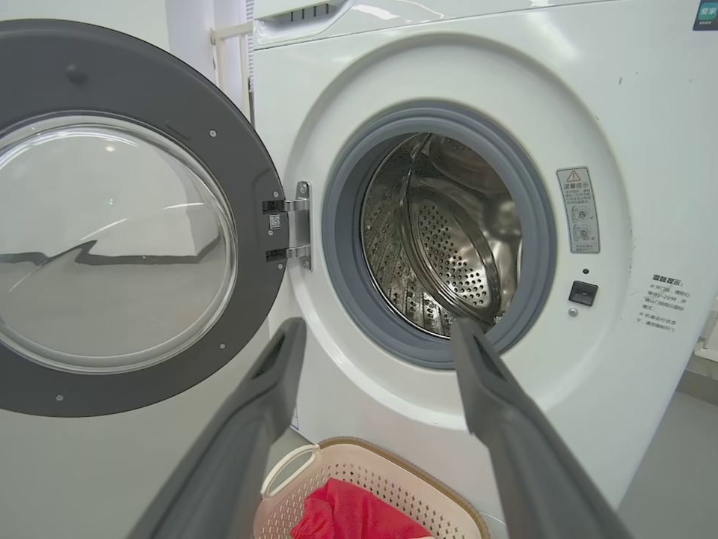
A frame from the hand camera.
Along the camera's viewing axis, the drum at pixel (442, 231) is 79.5 centimeters out.
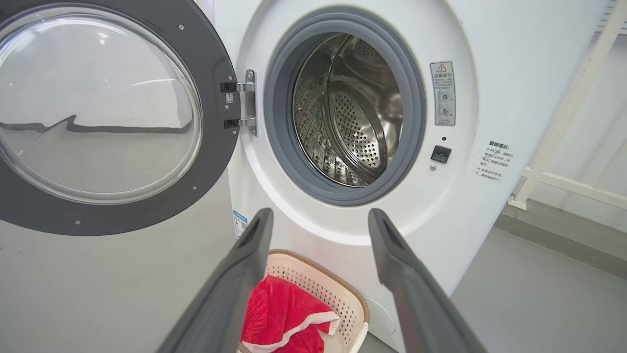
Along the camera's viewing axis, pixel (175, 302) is 57.4 centimeters out.
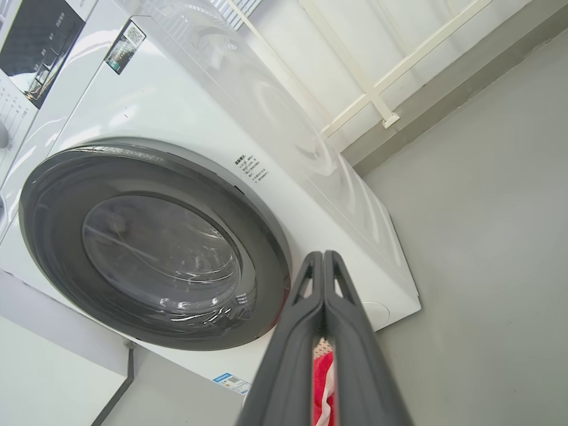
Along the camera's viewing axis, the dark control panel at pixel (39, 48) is 40.1 centimeters out.
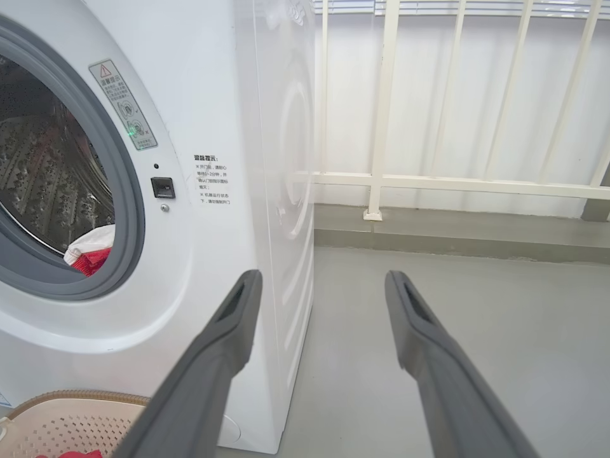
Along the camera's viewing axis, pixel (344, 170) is 119.1 centimeters out.
